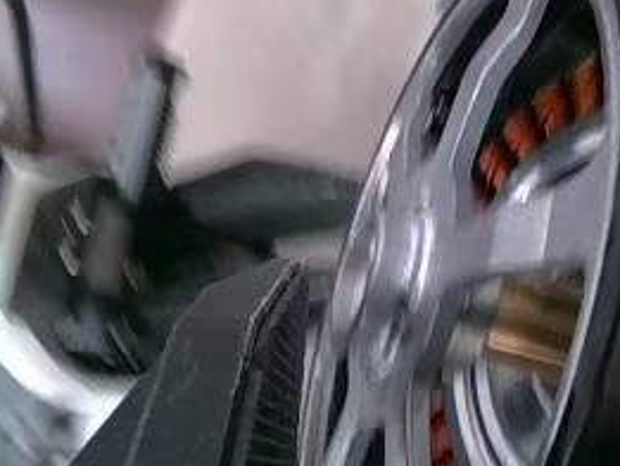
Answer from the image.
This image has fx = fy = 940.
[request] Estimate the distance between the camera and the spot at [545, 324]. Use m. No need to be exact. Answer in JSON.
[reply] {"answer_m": 0.09}
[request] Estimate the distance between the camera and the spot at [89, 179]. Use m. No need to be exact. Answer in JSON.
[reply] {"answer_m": 0.23}
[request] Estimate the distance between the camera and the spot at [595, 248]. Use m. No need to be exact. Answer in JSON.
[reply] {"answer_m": 0.07}
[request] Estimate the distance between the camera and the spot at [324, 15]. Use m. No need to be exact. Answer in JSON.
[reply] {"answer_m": 0.42}
